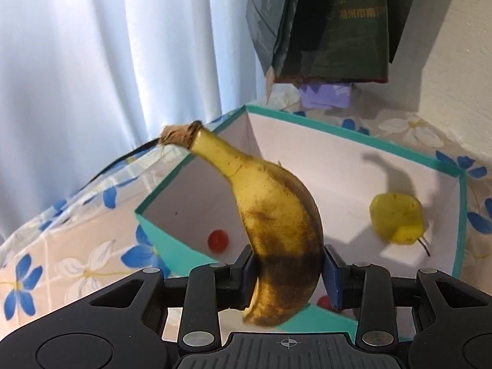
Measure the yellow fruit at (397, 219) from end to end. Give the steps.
Real size ≈ 5.9 cm
Edge pixels: (397, 193), (397, 244)
Apparent size = 244 − 193 = 51 px
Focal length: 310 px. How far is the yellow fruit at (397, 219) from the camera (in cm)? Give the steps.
Distance = focal length × real size / apparent size = 310 × 5.9 / 51 = 35.9 cm
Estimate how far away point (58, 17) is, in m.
0.287
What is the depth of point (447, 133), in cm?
49.9
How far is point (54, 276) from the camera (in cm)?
31.2
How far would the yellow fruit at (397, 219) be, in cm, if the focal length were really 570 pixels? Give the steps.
Distance = focal length × real size / apparent size = 570 × 5.9 / 51 = 65.9 cm
